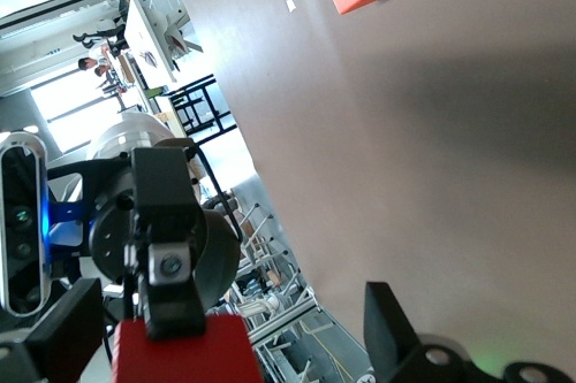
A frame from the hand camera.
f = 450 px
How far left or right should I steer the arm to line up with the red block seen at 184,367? 1.5 centimetres left.
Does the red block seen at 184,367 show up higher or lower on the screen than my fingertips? Lower.
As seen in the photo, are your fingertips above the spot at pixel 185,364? Yes.
